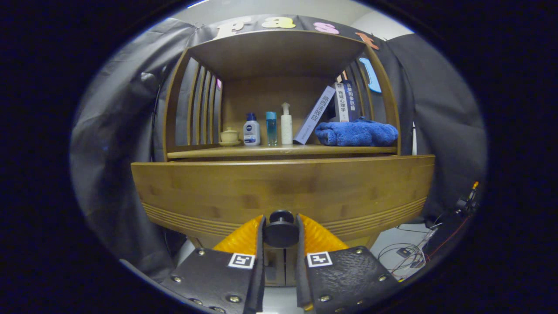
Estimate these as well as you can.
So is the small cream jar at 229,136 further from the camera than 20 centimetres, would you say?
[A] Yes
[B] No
A
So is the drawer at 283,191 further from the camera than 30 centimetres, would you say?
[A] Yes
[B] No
B
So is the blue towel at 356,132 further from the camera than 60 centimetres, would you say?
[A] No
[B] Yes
A
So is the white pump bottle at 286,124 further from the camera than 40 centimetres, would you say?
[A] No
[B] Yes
B
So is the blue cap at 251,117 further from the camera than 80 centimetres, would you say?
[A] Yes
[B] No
B
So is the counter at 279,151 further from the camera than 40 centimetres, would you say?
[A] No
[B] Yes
A
